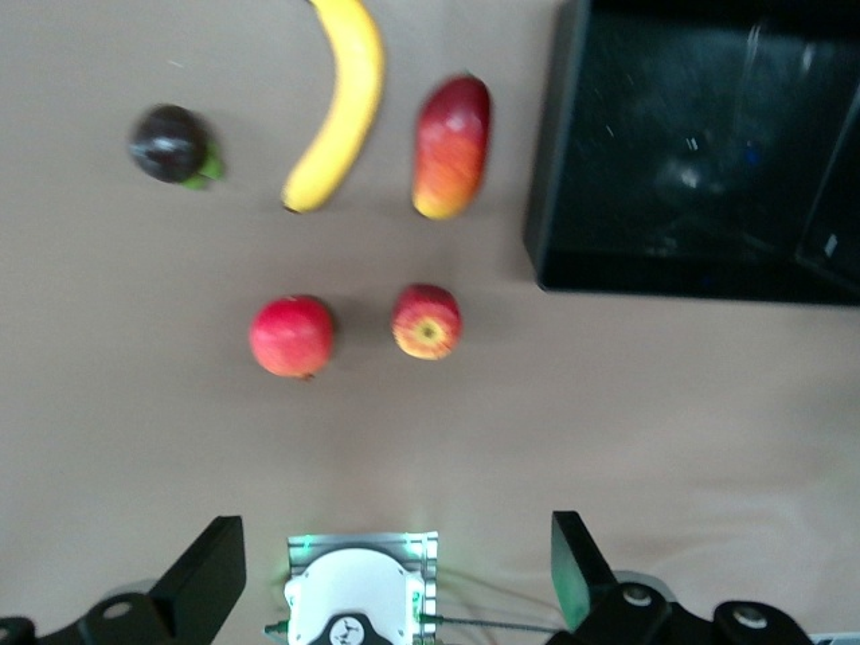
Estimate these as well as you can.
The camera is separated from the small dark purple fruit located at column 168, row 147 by 41.4cm.
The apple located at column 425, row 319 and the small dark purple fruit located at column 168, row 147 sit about 25.5cm from each other.
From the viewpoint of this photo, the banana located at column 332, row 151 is 44.5cm away.
